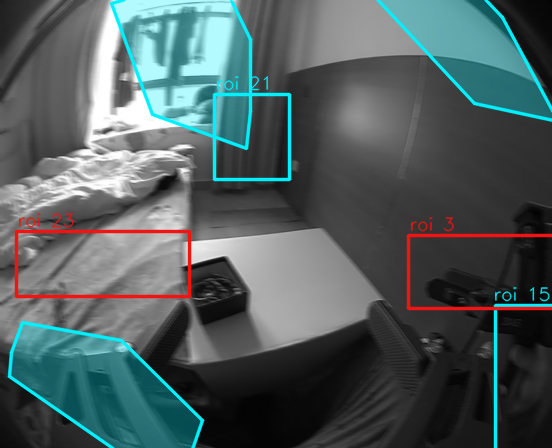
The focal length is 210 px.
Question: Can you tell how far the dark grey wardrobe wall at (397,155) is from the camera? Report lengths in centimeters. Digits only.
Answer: 71.3

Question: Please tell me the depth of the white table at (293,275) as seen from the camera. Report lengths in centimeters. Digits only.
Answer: 50.7

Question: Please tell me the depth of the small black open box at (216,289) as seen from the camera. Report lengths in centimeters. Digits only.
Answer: 39.6

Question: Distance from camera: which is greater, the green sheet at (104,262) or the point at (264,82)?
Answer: point at (264,82)

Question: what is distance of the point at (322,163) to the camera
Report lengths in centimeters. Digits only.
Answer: 125.1

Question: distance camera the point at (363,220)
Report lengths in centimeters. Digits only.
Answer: 97.2

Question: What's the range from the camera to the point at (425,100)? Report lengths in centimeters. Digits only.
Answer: 51.0

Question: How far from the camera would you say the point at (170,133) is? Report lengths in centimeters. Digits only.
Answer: 150.9

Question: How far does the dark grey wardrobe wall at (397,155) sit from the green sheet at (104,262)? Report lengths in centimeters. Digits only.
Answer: 107.5

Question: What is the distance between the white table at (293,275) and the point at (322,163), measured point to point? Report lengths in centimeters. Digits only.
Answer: 96.6

